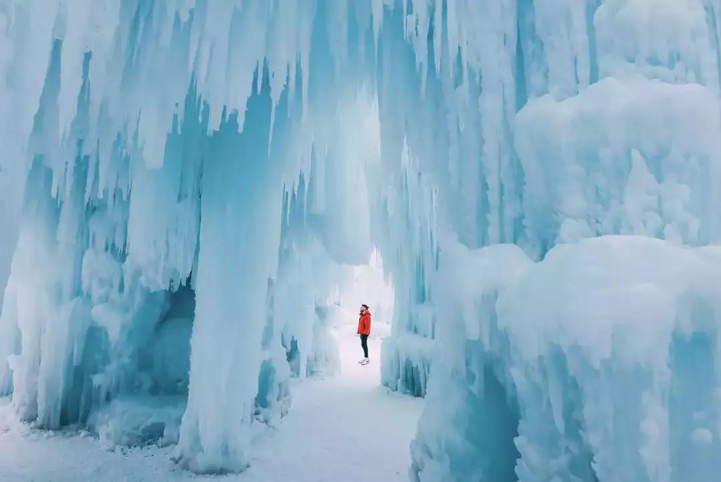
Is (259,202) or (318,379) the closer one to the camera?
(259,202)

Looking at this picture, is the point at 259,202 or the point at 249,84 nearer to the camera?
the point at 249,84

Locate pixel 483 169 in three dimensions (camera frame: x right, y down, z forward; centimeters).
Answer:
(89, -52, 335)

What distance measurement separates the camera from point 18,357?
7.44m

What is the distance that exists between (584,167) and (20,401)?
8.71m

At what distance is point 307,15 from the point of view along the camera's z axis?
4359mm

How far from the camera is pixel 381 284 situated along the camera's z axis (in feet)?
73.7

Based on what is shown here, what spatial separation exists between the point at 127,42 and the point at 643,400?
4960 mm

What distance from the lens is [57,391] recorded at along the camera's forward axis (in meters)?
7.11

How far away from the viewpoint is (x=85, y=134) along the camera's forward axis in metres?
6.04

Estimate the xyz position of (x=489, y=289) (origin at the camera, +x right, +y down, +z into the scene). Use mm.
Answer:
(808, 302, 2912)

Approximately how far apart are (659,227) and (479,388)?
1447mm

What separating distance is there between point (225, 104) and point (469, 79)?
2707 millimetres

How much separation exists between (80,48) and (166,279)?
14.9ft

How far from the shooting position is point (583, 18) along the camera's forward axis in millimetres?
3033

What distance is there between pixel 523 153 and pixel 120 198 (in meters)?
6.60

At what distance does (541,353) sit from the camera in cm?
251

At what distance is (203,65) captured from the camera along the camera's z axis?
4.23m

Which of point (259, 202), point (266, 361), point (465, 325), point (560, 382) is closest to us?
point (560, 382)

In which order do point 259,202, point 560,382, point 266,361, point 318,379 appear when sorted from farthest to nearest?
1. point 318,379
2. point 266,361
3. point 259,202
4. point 560,382

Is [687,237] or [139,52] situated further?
[139,52]

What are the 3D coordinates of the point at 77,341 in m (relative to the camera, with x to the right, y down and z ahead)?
(-4.44, 1.58, 7.25)

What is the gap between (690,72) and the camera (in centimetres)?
267
